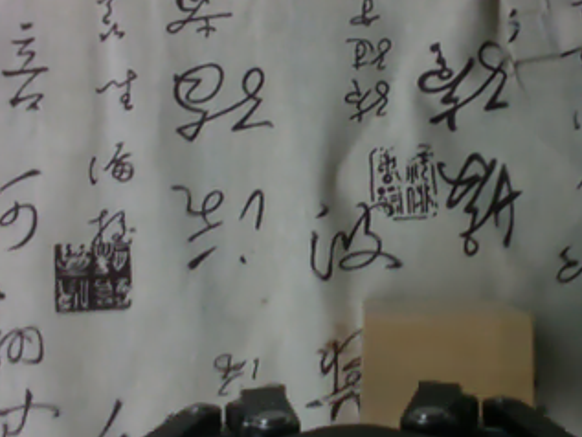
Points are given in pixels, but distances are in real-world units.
[request] Measure how far the point at column 67, row 228 and the point at column 270, row 327 are from each other.
[reply] 9.4 cm
[request] please estimate depth for the point at column 529, row 395
[reply] 28.1 cm
[request] I'm wondering how far the point at column 357, row 41 is from the point at column 529, row 395.
[reply] 15.9 cm
